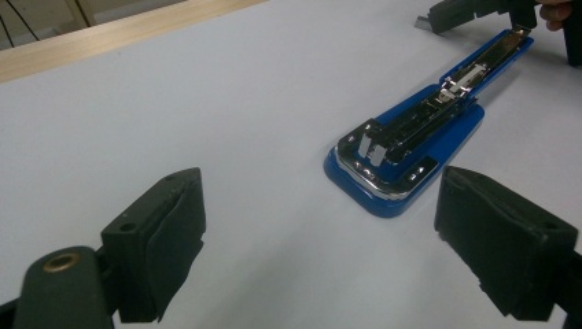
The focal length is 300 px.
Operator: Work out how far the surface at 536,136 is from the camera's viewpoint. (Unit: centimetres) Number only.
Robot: 22.6
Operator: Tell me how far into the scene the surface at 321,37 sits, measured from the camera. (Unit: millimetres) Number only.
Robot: 304
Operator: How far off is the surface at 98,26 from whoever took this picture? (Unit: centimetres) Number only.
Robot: 34.2
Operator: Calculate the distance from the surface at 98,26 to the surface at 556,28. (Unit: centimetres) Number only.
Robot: 47.9
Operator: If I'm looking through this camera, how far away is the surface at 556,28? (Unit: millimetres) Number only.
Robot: 280
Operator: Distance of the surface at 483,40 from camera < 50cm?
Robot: yep
